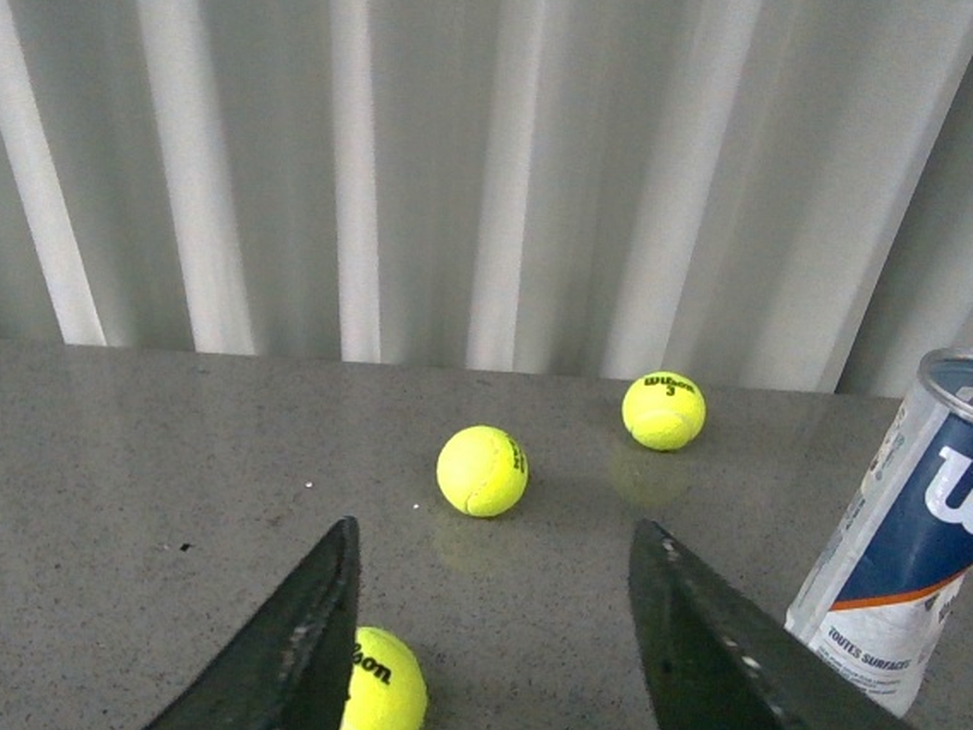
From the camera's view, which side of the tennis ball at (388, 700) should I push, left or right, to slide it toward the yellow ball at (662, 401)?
left
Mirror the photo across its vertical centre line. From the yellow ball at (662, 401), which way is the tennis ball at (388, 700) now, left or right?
right
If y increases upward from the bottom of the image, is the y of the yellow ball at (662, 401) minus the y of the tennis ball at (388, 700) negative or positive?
positive
